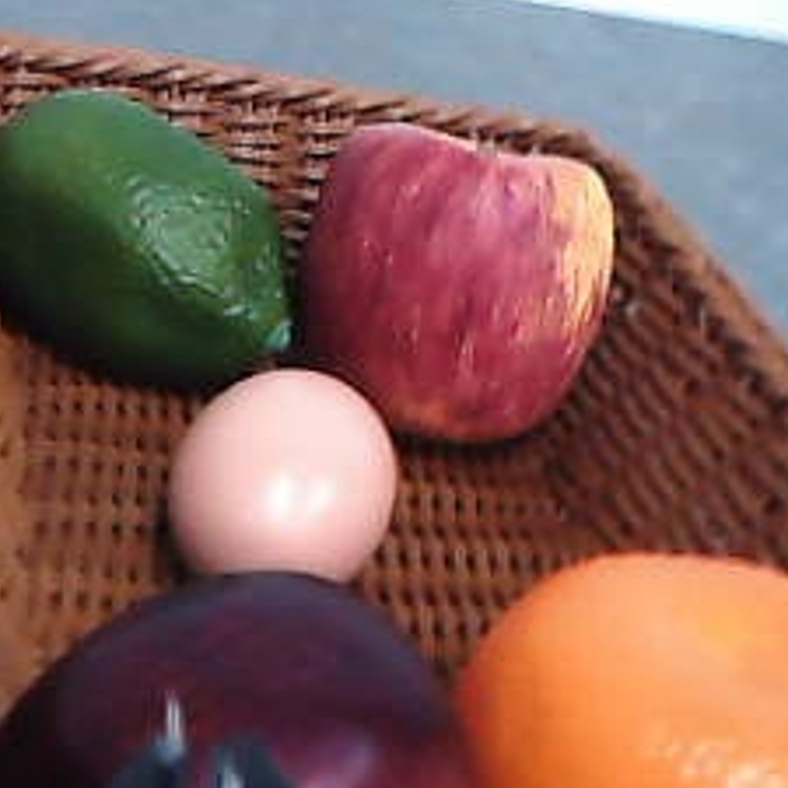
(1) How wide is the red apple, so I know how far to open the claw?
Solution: roughly 6.8 centimeters
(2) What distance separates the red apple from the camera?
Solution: roughly 34.2 centimeters
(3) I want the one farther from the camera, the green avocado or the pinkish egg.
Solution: the green avocado
